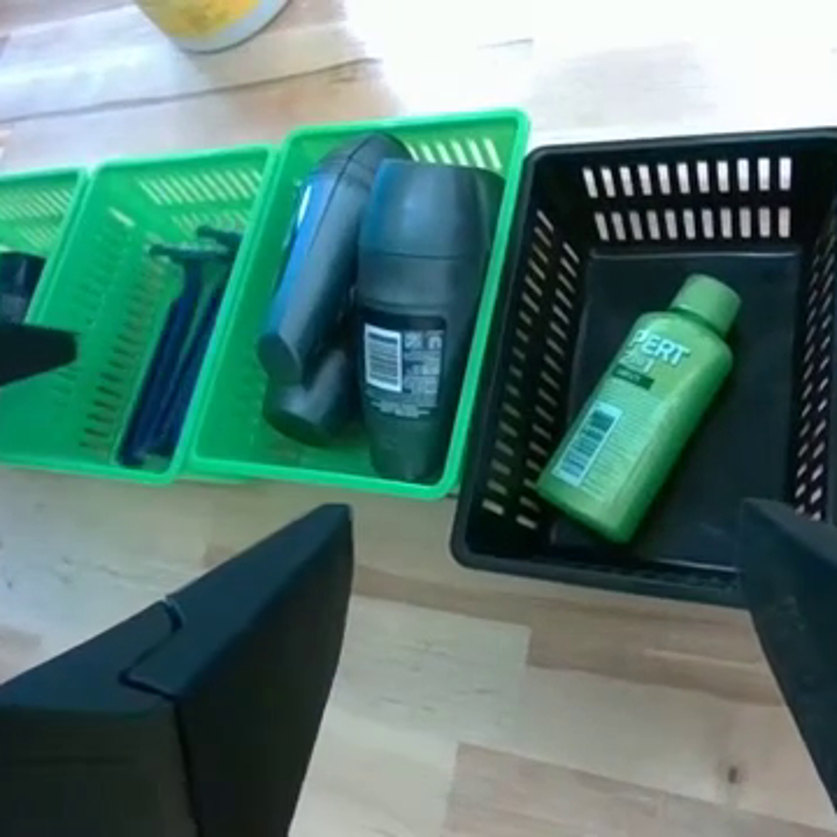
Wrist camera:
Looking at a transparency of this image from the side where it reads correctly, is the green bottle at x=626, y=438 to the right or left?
right

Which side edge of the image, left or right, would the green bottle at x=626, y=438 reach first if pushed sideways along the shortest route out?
right

